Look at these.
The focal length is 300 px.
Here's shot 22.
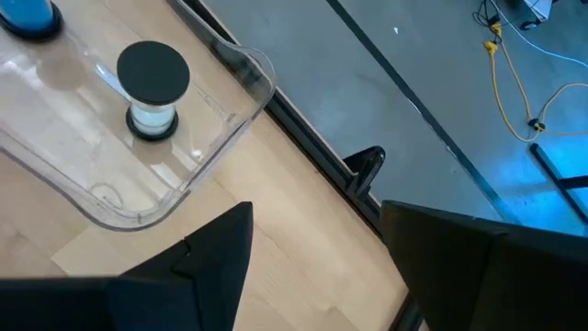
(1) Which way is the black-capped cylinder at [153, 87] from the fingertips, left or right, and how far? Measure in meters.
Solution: left by 0.107 m
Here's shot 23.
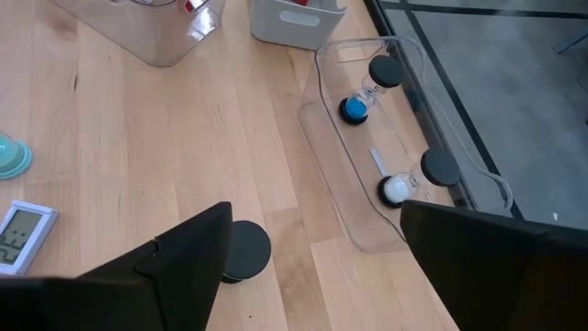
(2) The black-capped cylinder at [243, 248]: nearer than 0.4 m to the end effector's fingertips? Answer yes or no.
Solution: yes
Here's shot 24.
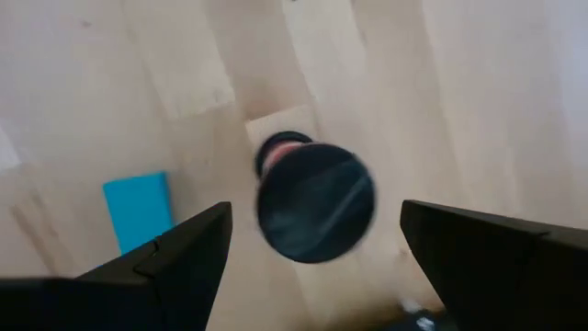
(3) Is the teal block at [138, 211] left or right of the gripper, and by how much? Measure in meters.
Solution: left by 0.107 m
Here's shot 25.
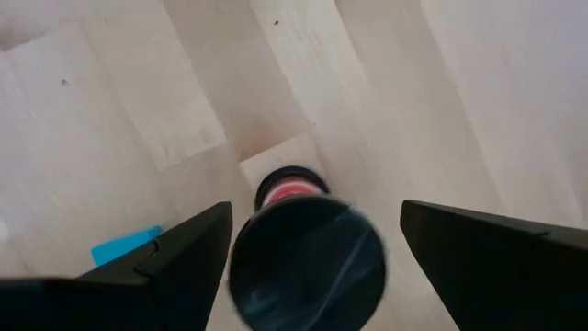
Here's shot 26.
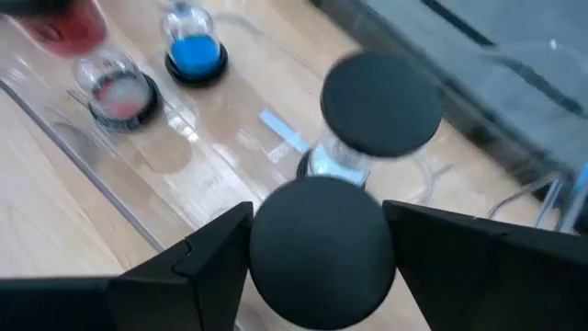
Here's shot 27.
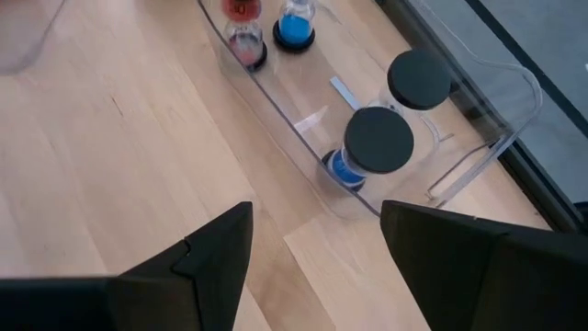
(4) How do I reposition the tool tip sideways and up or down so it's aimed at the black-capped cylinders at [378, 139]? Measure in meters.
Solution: right by 0.046 m, then up by 0.002 m
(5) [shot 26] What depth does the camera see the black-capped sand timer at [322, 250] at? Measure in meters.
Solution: 0.083 m
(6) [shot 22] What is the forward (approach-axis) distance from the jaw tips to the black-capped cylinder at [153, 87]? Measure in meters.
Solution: 0.114 m
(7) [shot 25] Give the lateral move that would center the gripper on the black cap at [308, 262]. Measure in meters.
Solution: left by 0.006 m
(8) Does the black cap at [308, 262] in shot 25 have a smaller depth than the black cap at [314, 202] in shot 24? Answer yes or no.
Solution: yes
